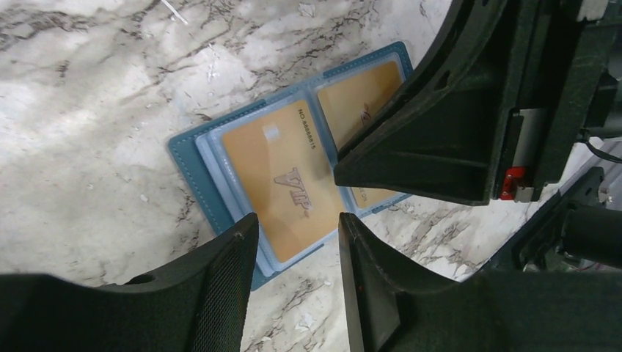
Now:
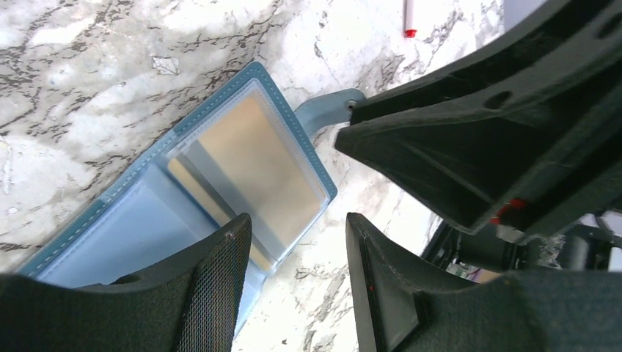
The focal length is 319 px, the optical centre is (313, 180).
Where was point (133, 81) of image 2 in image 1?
[285, 18]
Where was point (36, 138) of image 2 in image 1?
[227, 49]
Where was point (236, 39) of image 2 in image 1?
out of view
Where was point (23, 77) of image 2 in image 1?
[226, 8]
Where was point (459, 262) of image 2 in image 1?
[563, 253]
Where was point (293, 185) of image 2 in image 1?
hidden
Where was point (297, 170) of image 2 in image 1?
hidden
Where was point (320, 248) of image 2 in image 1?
hidden
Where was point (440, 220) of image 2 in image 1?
[541, 201]
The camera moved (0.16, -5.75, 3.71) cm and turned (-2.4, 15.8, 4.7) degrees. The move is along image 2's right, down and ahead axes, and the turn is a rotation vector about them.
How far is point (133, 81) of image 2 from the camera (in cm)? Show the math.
In image 1: (285, 18)
Lens distortion: small
With the camera's turn undone = (285, 18) rotated by (2.4, -15.8, -4.7) degrees = (174, -5)
Parallax in y = -5 - 81 = -86 px
Pixels from centre = -5 - 180 = -185 px
Depth = (focal length · move down - pixels from centre · move ahead) / parallax = (319 · (-5.75) - (-185) · 3.71) / (-86) = (-1834.25 - (-686.35)) / (-86) = -1147.9 / (-86) = 13.3 cm
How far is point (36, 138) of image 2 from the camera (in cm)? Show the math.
In image 1: (227, 49)
Lens distortion: small
With the camera's turn undone = (227, 49) rotated by (2.4, -15.8, -4.7) degrees = (106, 27)
Parallax in y = 27 - 138 = -111 px
Pixels from centre = 27 - 180 = -153 px
Depth = (focal length · move down - pixels from centre · move ahead) / parallax = (319 · (-5.75) - (-153) · 3.71) / (-111) = (-1834.25 - (-567.63)) / (-111) = -1266.62 / (-111) = 11.4 cm
